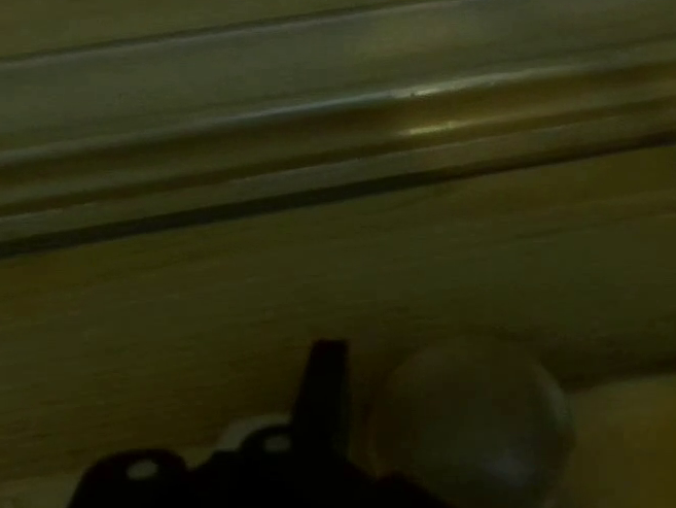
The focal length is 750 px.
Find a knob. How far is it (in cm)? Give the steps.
Position in the image: (472, 424)
Edges: (387, 374), (563, 471)
Size in pixels = √((563 - 387)² + (471 - 374)²) = 201 px
Physical size ≈ 4.3 cm
Distance from the camera = focal length · physical size / size in pixels = 750 · 4.3 / 201 = 16.0 cm
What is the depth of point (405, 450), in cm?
15.9
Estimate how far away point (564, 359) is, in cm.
18.6
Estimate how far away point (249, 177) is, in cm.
20.3
